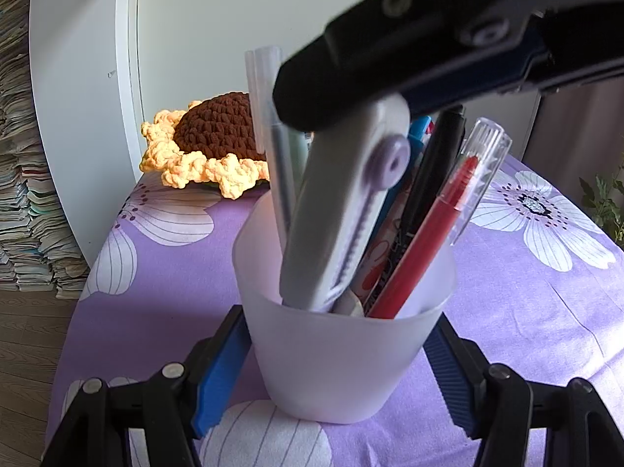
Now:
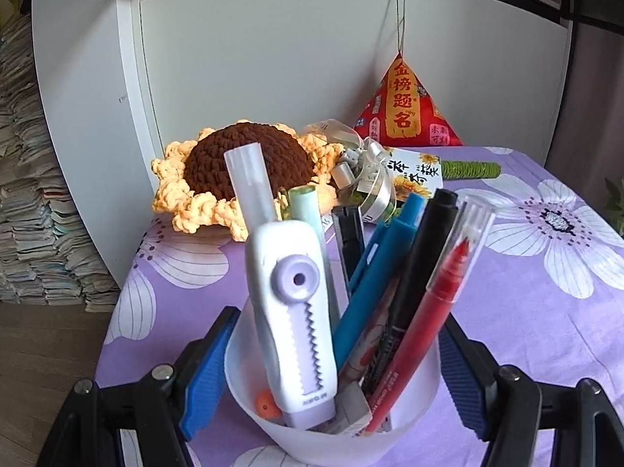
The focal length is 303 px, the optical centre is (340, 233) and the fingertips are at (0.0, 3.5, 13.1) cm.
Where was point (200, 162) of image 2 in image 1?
[191, 125]
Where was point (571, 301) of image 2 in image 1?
[552, 272]
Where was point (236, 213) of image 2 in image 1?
[227, 169]
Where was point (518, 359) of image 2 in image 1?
[506, 319]
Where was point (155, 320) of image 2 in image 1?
[135, 276]
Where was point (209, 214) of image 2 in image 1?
[200, 169]
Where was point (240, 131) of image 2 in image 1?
[234, 98]
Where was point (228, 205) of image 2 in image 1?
[219, 162]
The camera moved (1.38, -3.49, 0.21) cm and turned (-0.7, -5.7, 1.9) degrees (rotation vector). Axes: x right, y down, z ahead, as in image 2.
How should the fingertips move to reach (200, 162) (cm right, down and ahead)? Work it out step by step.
In image 1: (191, 125)
Lens distortion: too large to triangulate
Depth by eye ≈ 26.1 cm
Right of the camera ≈ -13.4 cm
Down from the camera ≈ -6.7 cm
Offset = (right, down, depth) − fingertips = (-13.4, -6.7, 26.1) − (0.0, 3.5, 13.1) = (-13.4, -10.2, 13.0) cm
Is that point where the fingertips would close? no
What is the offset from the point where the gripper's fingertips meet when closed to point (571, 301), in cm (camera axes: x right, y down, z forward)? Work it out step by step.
In image 1: (552, 272)
Lens distortion: too large to triangulate
Depth by eye ≈ 21.5 cm
Right of the camera ≈ 21.3 cm
Down from the camera ≈ 6.3 cm
Offset = (right, down, depth) − fingertips = (21.3, 6.3, 21.5) − (0.0, 3.5, 13.1) = (21.3, 2.8, 8.4) cm
Is that point where the fingertips would close? no
